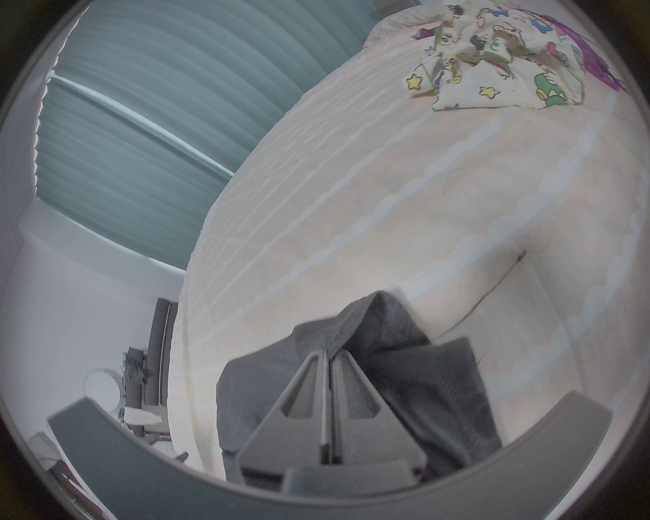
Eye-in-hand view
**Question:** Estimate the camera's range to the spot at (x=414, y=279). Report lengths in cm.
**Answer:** 11.3

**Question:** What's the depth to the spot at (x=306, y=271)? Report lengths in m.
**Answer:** 0.189

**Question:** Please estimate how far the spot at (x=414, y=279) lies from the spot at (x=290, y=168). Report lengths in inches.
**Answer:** 13.0

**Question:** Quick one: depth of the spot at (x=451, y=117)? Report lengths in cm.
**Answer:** 12.8

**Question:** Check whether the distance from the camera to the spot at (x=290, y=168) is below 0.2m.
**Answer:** no

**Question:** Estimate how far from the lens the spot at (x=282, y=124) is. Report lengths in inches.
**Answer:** 25.6

